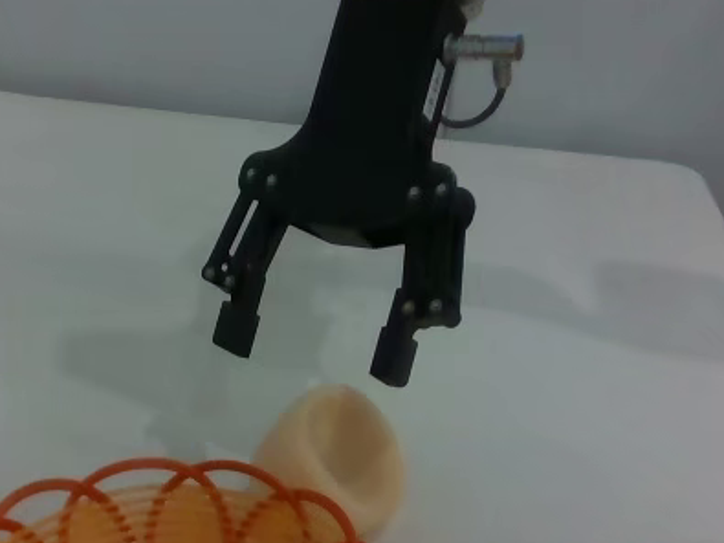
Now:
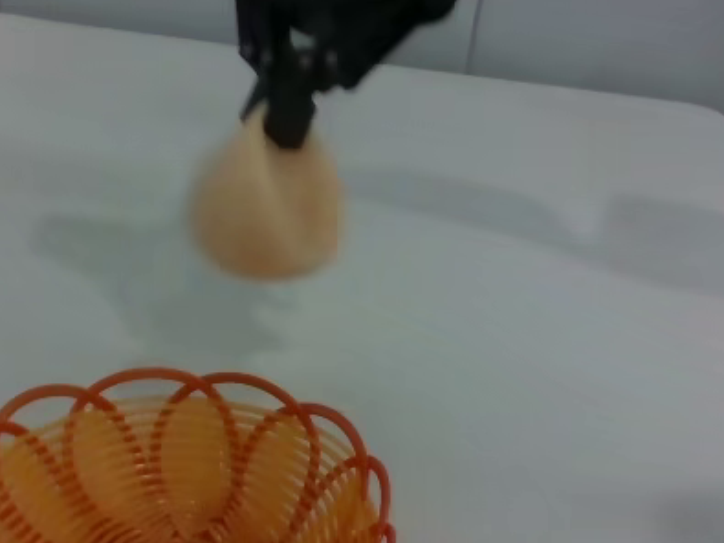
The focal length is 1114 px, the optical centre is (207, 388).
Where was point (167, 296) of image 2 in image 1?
[158, 373]
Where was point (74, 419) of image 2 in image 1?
[69, 512]
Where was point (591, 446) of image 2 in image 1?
[579, 516]
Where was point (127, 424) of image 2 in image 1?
[121, 514]
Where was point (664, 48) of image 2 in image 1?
[636, 109]
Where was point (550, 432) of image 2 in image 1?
[538, 502]
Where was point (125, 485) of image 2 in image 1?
out of view
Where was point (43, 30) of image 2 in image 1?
[29, 106]
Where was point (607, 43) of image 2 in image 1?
[581, 105]
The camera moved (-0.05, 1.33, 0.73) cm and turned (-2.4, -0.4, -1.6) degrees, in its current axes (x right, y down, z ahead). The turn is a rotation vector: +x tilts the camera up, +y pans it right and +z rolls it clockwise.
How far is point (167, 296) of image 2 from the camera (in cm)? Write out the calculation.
Same point in image 1: (158, 373)
Lens distortion: small
Corrected for the turn = (158, 373) rotated by (2.4, 0.4, 1.6) degrees = (167, 325)
Shift in y = 325 - 296 = 29 px
Pixels from centre = 325 - 388 = -63 px
Depth = (focal length * move down - pixels from centre * move ahead) / shift = (1114 * 1.33 - (-63) * 0.73) / 29 = (1481.62 - (-45.99)) / 29 = 1527.61 / 29 = 52.7 cm
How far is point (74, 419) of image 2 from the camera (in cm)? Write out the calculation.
Same point in image 1: (69, 512)
Lens distortion: small
Corrected for the turn = (69, 512) rotated by (2.4, 0.4, 1.6) degrees = (75, 461)
Shift in y = 461 - 419 = 42 px
Pixels from centre = 461 - 388 = 73 px
Depth = (focal length * move down - pixels from centre * move ahead) / shift = (1114 * 1.33 - 73 * 0.73) / 42 = (1481.62 - 53.29) / 42 = 1428.33 / 42 = 34.0 cm
